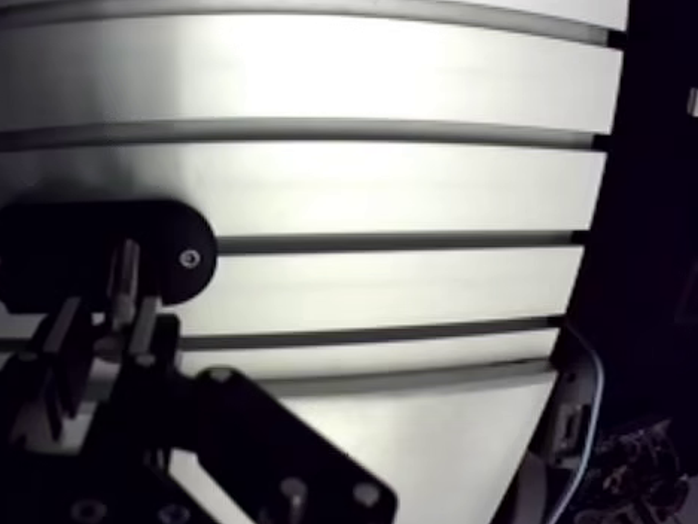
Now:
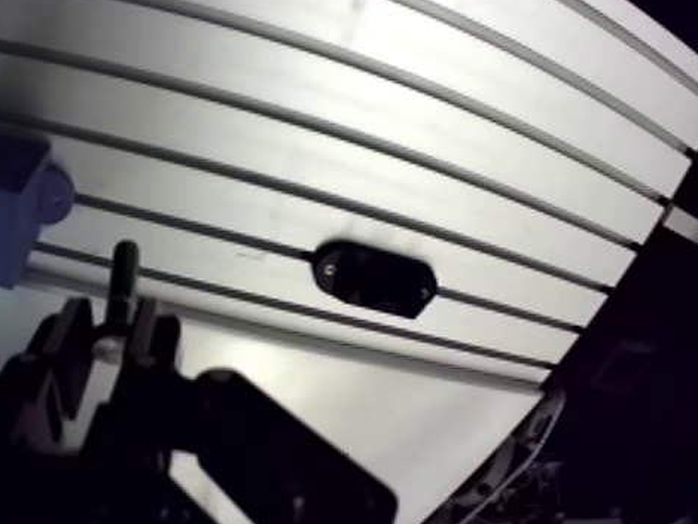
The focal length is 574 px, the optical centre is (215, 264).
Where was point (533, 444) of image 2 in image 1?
[571, 459]
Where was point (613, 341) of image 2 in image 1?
[680, 265]
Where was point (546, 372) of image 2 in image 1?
[554, 333]
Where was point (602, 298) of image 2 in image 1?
[595, 161]
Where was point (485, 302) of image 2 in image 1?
[356, 240]
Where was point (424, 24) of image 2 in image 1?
out of view
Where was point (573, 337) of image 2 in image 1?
[573, 253]
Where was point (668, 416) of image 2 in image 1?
out of view
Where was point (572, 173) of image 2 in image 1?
out of view
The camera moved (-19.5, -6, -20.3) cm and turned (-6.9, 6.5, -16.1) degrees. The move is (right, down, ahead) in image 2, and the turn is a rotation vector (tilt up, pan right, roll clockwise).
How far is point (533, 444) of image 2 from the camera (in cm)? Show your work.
Match in image 1: (571, 459)
Lens distortion: too large to triangulate
Depth ≈ 52.6 cm
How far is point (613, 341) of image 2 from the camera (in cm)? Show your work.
Match in image 1: (680, 265)
Lens distortion: too large to triangulate
Depth ≈ 176.7 cm
